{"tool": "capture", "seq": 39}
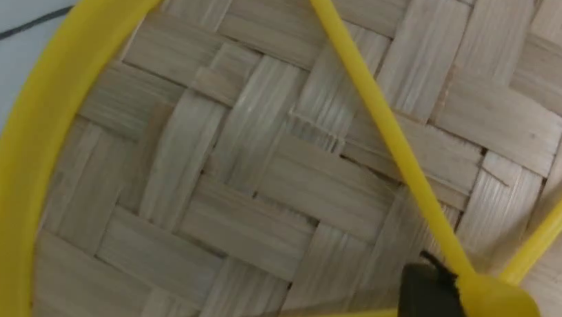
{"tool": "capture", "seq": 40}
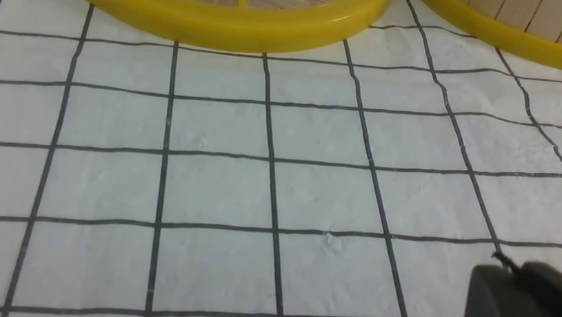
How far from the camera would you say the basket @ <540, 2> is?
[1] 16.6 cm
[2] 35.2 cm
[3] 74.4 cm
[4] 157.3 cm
2
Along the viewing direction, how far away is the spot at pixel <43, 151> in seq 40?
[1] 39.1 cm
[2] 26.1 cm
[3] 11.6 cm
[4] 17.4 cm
2
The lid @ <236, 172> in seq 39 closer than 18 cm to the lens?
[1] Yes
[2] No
1
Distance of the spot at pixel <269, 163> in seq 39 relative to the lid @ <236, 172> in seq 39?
0.8 cm.
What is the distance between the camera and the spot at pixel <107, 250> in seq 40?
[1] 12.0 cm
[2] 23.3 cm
2
